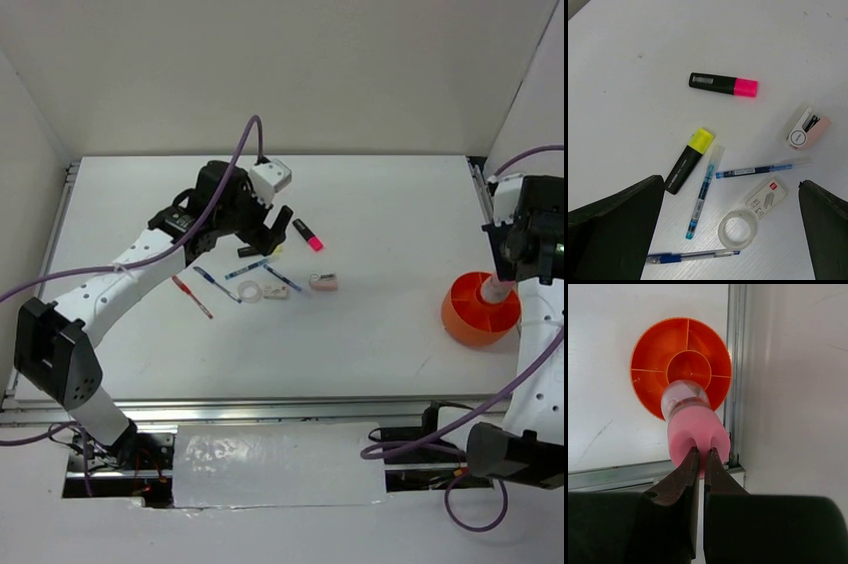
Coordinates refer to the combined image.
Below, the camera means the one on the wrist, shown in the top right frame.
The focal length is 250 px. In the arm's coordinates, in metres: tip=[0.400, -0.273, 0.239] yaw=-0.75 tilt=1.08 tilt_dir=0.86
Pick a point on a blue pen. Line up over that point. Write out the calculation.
Blue pen: at (756, 170)
Going straight down, the gripper lands at: (744, 195)
Gap right in the image ~ 0.016 m
Gap up in the image ~ 0.037 m
Image right, in the arm's axes = (cos(yaw), sin(yaw)) = (cos(-0.75), sin(-0.75)) = (0.732, -0.682)
Image up, in the arm's axes = (-sin(yaw), cos(yaw)) = (0.682, 0.732)
Move = gap right * image right + gap up * image up = 0.016 * (0.732, -0.682) + 0.037 * (0.682, 0.732) = (0.037, 0.016) m
New position = tip + move = (0.400, -0.273) + (0.037, 0.016) = (0.437, -0.257) m
Length of the move = sqrt(0.037**2 + 0.016**2) = 0.040 m
Lined up before moving (within 0.02 m)? 0.040 >= 0.02, so no
